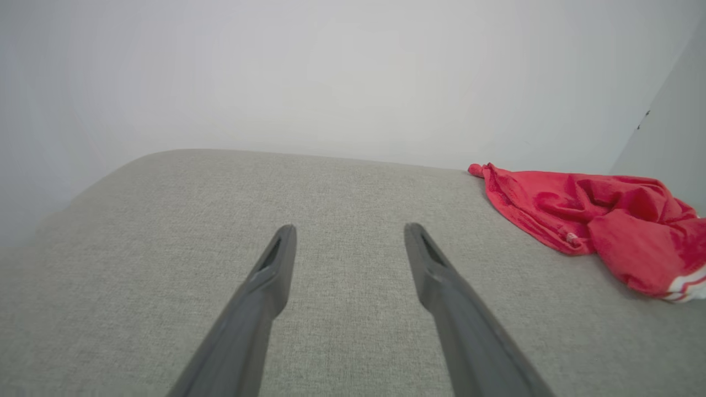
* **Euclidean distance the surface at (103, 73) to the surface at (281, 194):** 486 mm
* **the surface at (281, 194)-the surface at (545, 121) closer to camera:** the surface at (281, 194)
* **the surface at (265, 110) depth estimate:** 559 mm
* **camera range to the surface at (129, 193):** 339 mm
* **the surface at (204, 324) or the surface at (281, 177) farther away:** the surface at (281, 177)
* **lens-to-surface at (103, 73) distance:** 509 mm
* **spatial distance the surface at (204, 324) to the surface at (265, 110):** 453 mm
